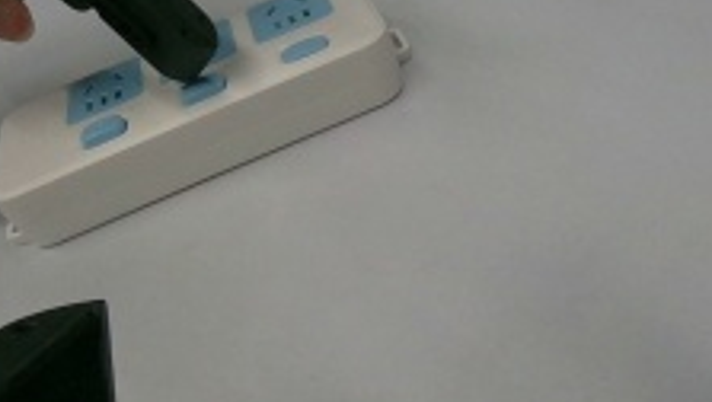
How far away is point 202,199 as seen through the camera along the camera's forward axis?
276mm

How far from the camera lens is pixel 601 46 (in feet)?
0.873

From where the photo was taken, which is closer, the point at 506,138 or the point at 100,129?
the point at 506,138

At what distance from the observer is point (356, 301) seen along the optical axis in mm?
215

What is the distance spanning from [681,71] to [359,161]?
0.117m

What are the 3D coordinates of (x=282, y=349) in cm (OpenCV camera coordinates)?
(-2.2, 4.6, 21.0)

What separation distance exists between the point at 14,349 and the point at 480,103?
210mm

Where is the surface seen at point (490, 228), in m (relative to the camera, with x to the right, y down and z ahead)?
(0.042, 0.009, 0.219)

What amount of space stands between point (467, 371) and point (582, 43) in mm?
148

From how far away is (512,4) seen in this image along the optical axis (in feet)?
1.000

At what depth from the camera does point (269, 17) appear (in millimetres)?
301

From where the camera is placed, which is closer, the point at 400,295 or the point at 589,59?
the point at 400,295

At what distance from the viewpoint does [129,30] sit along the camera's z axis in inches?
10.10

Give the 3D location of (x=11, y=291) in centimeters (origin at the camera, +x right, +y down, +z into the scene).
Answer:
(-13.5, 3.6, 27.3)

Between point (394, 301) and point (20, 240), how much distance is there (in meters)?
0.170

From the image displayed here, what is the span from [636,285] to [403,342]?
0.219ft

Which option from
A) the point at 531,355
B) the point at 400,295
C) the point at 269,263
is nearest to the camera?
the point at 531,355

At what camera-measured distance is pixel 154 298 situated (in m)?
0.245

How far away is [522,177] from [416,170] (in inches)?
1.51

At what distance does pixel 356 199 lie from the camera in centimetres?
24.8

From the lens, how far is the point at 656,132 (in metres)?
0.226

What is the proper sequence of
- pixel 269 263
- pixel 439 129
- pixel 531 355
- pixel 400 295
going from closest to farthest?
1. pixel 531 355
2. pixel 400 295
3. pixel 269 263
4. pixel 439 129

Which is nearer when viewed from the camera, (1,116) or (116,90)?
(116,90)
